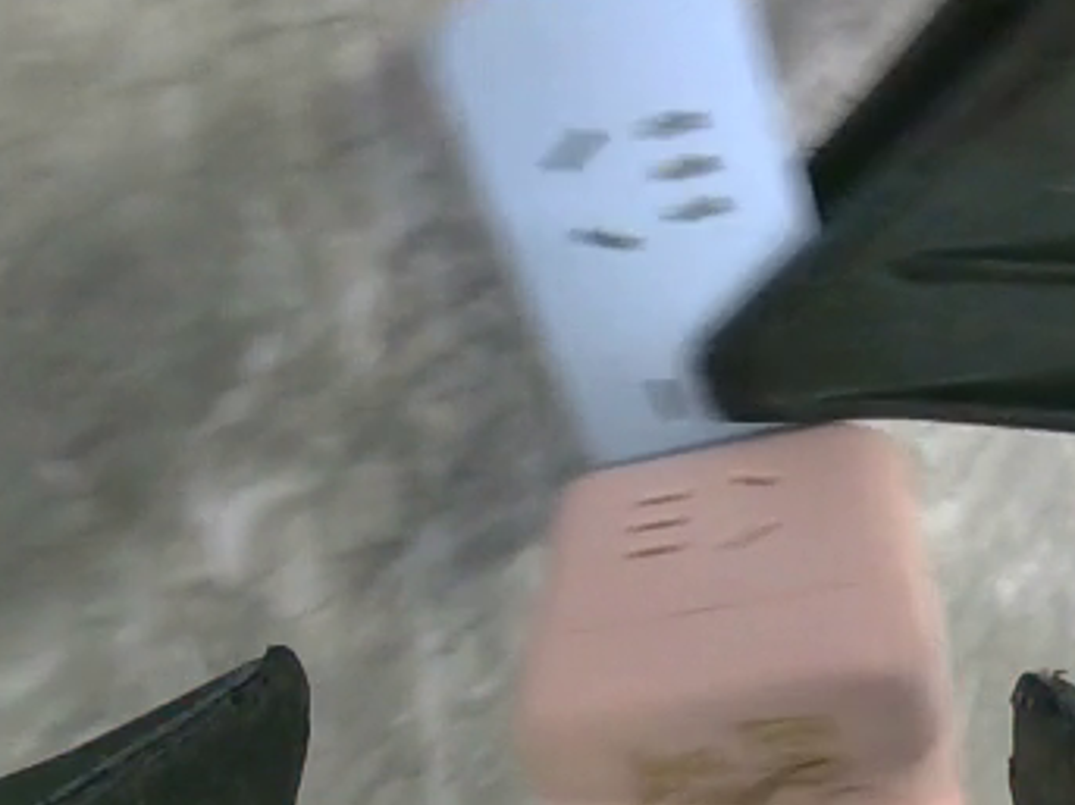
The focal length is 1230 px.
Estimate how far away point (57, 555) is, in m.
0.208
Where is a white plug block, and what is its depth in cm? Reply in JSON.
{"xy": [606, 86], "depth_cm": 16.6}
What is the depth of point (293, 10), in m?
0.224
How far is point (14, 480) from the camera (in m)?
0.201
